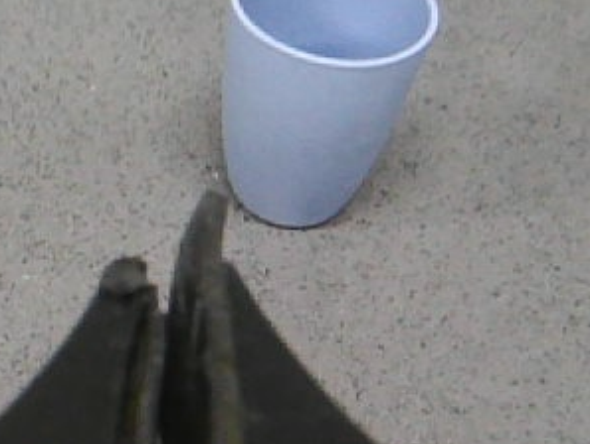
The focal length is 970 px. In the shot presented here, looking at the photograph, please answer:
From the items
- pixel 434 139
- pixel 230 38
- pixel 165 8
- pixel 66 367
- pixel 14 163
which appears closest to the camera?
pixel 66 367

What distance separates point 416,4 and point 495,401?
5.97 inches

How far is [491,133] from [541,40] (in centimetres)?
9.0

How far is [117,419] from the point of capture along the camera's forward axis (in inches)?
3.17

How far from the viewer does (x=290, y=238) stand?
42.0 centimetres

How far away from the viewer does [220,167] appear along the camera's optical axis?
44.0 cm

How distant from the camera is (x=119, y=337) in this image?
97 millimetres

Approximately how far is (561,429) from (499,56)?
21.8 centimetres

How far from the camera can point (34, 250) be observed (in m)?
0.391

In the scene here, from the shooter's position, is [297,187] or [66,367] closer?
[66,367]

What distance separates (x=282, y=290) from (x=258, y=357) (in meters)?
0.309

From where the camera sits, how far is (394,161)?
0.461 m

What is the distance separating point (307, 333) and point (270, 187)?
0.196 ft

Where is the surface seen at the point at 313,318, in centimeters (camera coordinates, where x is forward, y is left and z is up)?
(39.4, -0.7, -3.8)

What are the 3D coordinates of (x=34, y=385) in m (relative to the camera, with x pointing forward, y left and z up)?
(0.086, 0.023, -0.014)

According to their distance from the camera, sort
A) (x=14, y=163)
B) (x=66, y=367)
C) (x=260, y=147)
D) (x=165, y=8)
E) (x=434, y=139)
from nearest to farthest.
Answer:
1. (x=66, y=367)
2. (x=260, y=147)
3. (x=14, y=163)
4. (x=434, y=139)
5. (x=165, y=8)

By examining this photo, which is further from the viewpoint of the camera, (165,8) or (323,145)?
(165,8)

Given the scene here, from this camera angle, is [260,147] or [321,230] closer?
[260,147]

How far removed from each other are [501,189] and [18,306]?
22.4cm

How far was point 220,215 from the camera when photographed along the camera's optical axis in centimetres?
15.1

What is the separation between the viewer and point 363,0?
0.398 meters

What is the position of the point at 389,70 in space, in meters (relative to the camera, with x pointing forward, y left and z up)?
(0.342, -0.033, 0.053)

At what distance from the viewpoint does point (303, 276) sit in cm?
40.8
